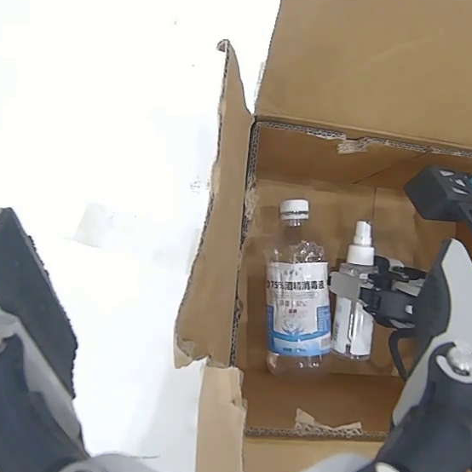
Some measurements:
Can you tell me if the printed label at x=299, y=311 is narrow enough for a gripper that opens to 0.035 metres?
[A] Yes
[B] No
[B]

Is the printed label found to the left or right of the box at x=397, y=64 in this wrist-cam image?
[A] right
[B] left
[B]

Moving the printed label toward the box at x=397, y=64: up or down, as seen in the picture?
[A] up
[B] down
[A]

